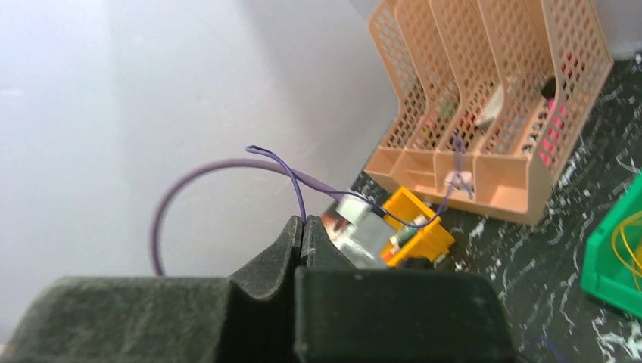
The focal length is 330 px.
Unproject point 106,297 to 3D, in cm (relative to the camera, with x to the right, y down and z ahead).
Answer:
(-2.1, 1.1, 3.2)

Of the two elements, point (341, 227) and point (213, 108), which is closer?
point (213, 108)

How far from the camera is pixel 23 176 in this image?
58.2cm

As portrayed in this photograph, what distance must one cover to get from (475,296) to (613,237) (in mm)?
437

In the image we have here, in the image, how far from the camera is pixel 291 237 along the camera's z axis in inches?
4.39

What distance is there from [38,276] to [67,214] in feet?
0.423

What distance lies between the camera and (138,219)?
2.234ft

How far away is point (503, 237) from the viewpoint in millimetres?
504

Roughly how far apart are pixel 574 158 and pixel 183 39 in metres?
0.733

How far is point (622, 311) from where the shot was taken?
363 mm

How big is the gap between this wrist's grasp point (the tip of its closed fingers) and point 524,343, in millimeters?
414

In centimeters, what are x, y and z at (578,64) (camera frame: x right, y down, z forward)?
(38.2, -17.9, 48.2)

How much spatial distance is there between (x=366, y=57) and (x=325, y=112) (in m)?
0.192

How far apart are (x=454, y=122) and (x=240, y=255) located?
56.4cm

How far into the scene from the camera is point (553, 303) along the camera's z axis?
411mm

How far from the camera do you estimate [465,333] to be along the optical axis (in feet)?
0.098

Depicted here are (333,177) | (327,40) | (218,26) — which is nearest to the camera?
(218,26)

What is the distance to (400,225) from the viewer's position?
627 millimetres

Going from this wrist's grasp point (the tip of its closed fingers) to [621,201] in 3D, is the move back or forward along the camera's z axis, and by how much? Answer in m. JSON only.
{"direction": "forward", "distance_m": 0.202}

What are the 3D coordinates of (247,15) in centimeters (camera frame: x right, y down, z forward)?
(-16.1, -37.1, 71.3)

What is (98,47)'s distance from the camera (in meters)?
0.600

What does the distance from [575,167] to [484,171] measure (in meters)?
0.125

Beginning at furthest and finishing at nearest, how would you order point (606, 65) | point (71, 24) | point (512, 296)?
point (71, 24) → point (606, 65) → point (512, 296)

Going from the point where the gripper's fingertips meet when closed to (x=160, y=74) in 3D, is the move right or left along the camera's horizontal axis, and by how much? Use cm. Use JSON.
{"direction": "left", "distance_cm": 31.6}

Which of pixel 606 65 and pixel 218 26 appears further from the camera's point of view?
pixel 218 26

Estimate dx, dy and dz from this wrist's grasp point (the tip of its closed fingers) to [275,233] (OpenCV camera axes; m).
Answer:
(-0.108, 0.106, 0.687)

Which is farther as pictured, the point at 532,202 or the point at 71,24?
the point at 71,24
